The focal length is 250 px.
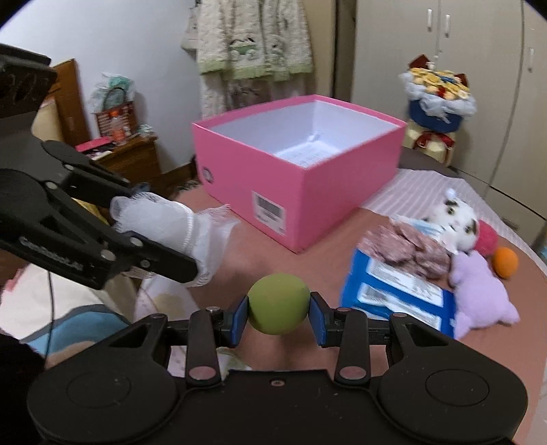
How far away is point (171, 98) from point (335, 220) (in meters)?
1.503

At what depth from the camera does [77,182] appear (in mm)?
137

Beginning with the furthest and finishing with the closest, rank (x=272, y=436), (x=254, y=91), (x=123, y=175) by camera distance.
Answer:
(x=254, y=91) > (x=123, y=175) > (x=272, y=436)

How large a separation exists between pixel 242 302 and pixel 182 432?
8.7 centimetres

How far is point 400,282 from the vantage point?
0.763 ft

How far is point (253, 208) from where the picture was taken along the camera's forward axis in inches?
11.87

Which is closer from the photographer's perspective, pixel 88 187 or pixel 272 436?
pixel 272 436

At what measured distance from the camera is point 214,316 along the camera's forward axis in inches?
3.90

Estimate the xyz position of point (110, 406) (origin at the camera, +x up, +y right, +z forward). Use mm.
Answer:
(-35, -36, 38)

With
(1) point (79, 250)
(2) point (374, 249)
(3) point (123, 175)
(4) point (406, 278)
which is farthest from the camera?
(3) point (123, 175)

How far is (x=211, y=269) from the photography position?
16.1 centimetres

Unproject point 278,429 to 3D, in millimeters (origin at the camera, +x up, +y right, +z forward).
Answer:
(-36, 0, 40)

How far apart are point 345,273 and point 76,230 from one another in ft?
0.818

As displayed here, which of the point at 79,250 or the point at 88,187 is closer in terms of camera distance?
the point at 79,250

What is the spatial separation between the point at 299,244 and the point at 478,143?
96.5 centimetres

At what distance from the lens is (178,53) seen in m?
1.144

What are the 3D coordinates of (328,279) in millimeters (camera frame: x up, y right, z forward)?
(-40, 55, 266)

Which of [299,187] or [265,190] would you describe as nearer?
[299,187]

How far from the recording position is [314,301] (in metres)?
0.125

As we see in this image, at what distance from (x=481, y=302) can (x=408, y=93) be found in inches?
26.96

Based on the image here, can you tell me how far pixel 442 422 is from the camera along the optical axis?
0.034m

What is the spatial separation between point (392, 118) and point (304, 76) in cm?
99.2

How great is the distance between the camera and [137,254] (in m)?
0.121
